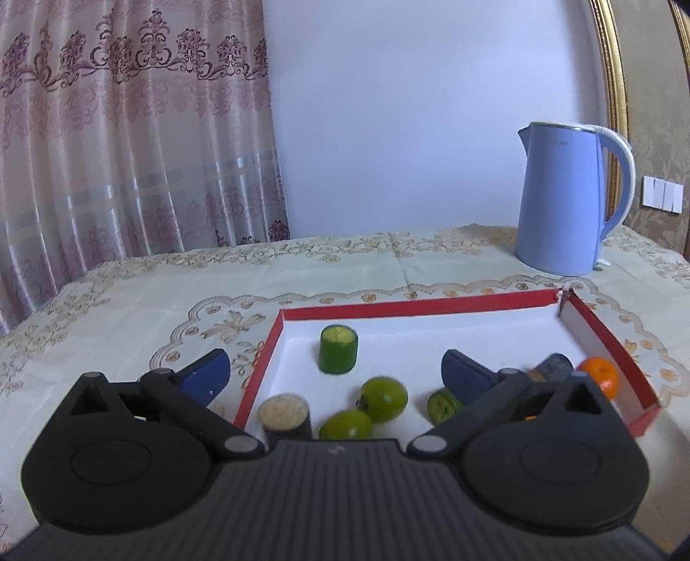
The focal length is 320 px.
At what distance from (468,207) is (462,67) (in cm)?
47.7

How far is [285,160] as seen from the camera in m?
1.248

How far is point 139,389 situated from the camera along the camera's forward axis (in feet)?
0.269

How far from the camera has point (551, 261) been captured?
404 millimetres

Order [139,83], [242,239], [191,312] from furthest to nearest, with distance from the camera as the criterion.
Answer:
[242,239] → [139,83] → [191,312]

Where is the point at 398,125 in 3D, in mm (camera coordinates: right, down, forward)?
(210, -503, 999)

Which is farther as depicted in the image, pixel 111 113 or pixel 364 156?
pixel 364 156

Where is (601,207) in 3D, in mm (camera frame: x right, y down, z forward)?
(403, -100, 359)

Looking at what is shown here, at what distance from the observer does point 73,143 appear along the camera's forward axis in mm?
593

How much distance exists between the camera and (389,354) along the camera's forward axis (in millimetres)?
287

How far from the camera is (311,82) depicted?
106.2cm

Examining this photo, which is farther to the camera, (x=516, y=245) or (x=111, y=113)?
(x=111, y=113)

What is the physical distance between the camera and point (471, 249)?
1.693 ft

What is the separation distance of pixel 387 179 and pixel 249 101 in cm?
63.6

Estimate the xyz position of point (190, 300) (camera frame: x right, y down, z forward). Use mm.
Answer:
(-210, 39, 427)

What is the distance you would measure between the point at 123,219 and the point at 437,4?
47.31 inches

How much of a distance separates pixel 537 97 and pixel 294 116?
885mm

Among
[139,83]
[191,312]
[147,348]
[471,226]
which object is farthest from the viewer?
[139,83]

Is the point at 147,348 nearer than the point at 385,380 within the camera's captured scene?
No

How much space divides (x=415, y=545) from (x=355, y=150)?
117.7cm

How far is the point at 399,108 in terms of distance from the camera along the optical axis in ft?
3.195

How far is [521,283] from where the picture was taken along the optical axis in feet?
1.276

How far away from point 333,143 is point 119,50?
846 millimetres
